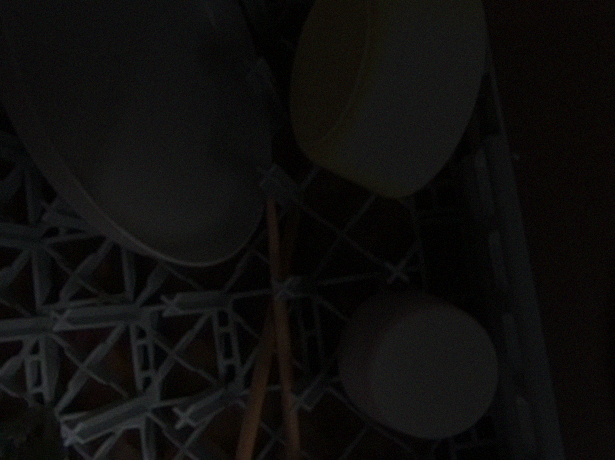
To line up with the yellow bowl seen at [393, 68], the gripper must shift right.
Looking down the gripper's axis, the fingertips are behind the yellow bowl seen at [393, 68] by nineteen centimetres.
